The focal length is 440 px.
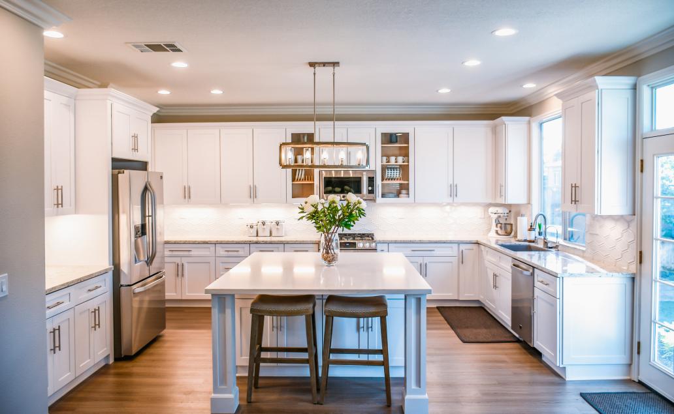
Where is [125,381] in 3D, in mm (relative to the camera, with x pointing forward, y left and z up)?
(3531, 1707, -1409)

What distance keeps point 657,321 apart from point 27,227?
169 inches

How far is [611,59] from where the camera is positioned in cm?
373

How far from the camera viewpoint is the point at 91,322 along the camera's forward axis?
3588mm

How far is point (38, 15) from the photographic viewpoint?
8.41 ft

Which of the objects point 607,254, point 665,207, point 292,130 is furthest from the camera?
point 292,130

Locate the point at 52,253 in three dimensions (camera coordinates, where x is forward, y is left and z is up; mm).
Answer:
(3881, 2525, -417)

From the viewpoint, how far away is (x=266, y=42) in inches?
132

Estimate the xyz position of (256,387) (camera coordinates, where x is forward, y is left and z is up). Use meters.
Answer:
(3.36, 0.62, -1.39)

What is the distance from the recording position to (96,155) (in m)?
3.81

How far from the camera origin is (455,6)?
107 inches

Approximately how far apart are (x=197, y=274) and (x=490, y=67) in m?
4.17

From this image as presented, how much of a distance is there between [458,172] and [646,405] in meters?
3.40

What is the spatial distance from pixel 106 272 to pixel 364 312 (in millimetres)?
2309

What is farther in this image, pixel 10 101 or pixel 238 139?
pixel 238 139

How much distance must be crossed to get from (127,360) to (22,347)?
1.58 m

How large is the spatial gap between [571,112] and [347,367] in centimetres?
293

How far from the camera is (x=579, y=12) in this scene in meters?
2.79

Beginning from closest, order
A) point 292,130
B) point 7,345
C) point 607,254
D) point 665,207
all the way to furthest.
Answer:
point 7,345
point 665,207
point 607,254
point 292,130

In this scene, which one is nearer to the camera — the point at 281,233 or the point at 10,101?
the point at 10,101

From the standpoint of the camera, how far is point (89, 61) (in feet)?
12.6

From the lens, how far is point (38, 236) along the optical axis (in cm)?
264
